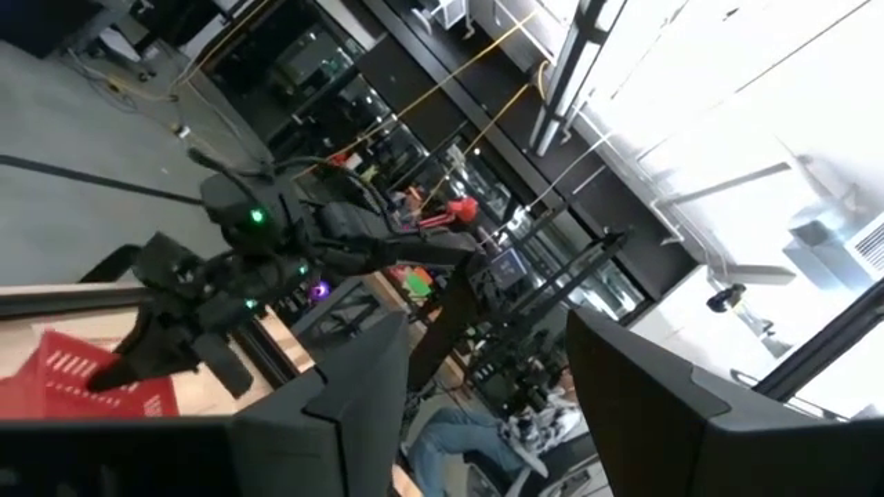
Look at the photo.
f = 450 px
**Question:** In the approach direction, what's the distance between the fingertips and the red basket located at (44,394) in inches? Answer in JSON.
**Answer:** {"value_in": 7.7}

**Question:** As viewed from the wrist camera, by how much is the red basket above or below the gripper's line in inches? Answer in JSON. Positive means up.
**Answer:** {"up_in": -6.8}

**Question:** Which way to the red basket from the tool tip, left or right? Answer in JSON.
**Answer:** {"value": "left"}

